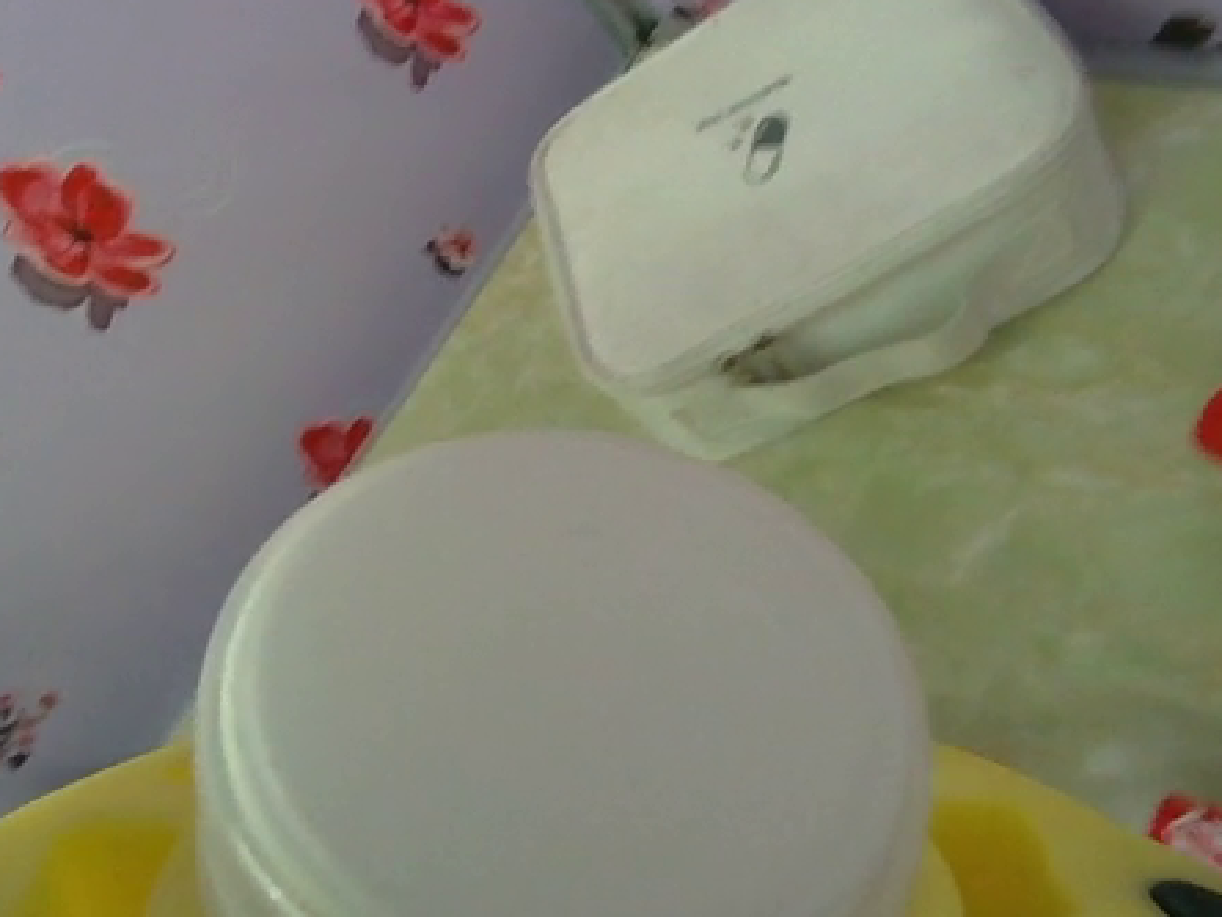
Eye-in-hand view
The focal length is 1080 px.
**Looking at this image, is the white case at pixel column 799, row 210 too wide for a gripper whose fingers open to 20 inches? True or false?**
False

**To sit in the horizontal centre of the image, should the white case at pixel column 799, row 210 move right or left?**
Left

